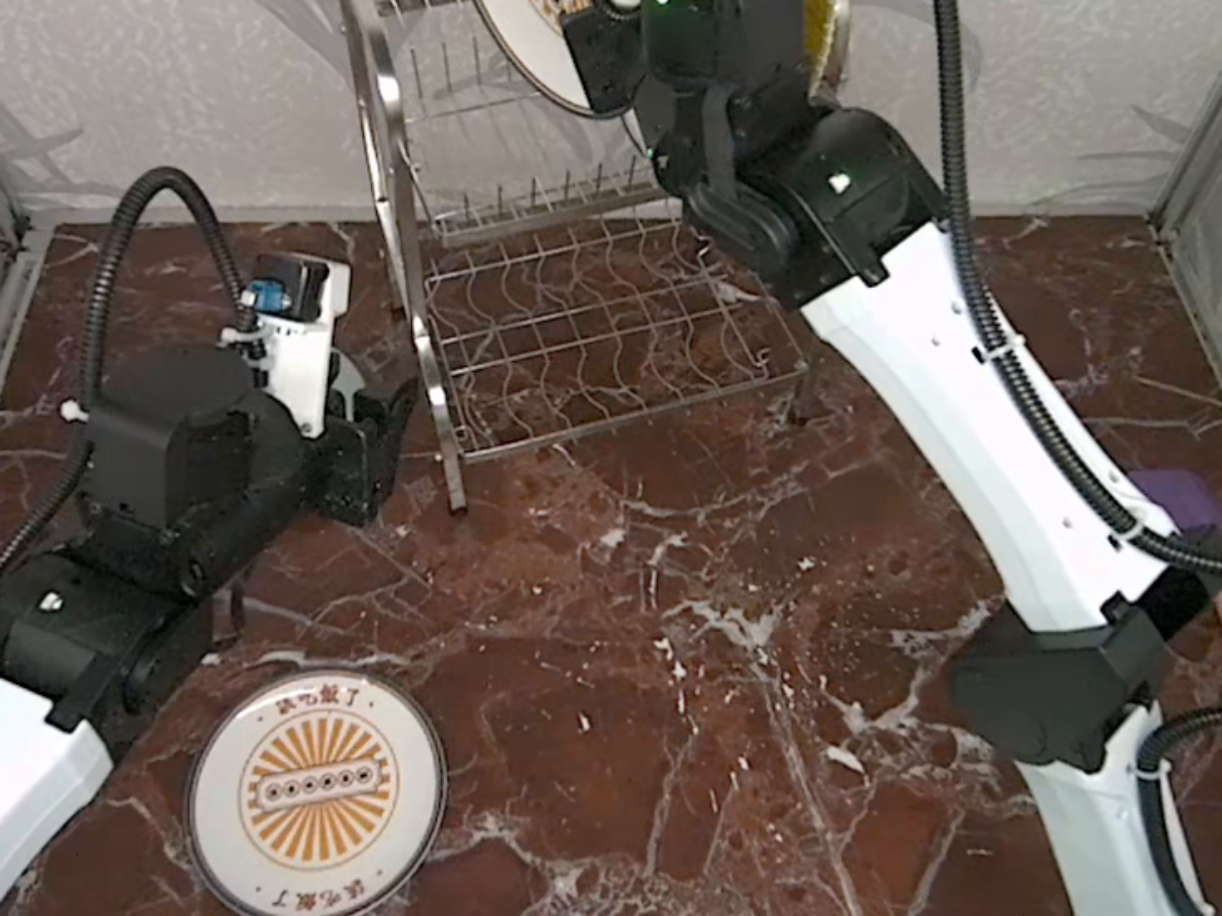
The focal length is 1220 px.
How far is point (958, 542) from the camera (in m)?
1.010
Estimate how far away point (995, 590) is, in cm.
97.9
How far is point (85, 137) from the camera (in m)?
1.206
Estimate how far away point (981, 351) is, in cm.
52.1
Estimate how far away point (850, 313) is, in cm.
52.9
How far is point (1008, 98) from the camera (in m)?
1.179
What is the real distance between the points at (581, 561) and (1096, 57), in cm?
68.0
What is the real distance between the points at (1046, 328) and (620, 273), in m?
0.409
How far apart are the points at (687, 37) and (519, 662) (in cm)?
56.9
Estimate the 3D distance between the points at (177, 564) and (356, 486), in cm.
12.9
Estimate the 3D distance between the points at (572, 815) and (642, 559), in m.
0.212
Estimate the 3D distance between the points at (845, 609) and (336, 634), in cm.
40.0
